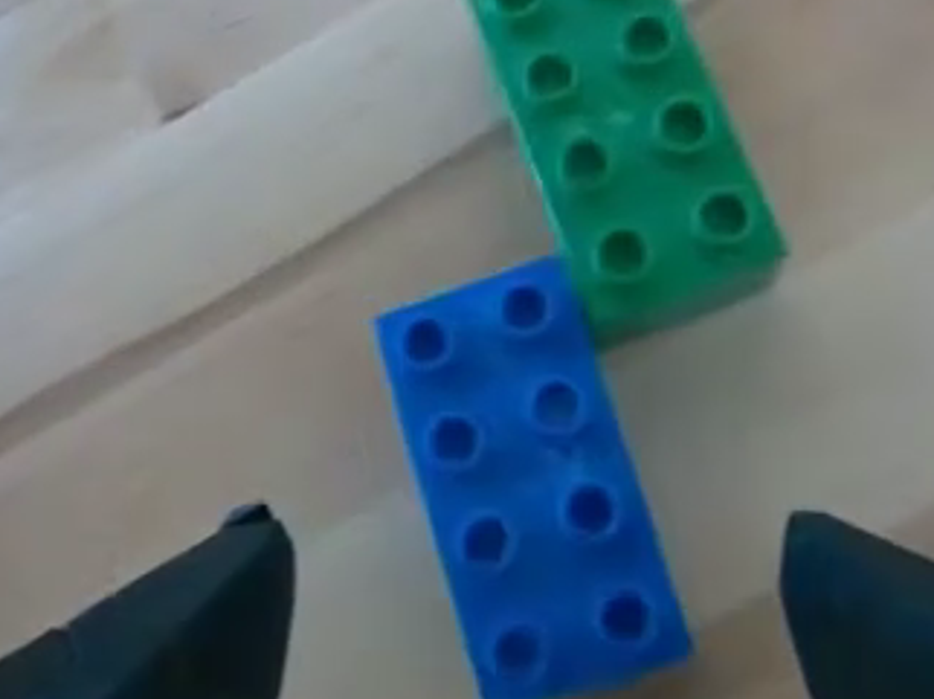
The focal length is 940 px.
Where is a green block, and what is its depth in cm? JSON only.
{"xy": [627, 123], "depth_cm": 14.8}
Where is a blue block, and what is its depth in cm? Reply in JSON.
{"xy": [532, 494], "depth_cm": 14.0}
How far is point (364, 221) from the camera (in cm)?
17.3
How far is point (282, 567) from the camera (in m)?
0.099
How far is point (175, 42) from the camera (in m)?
0.188
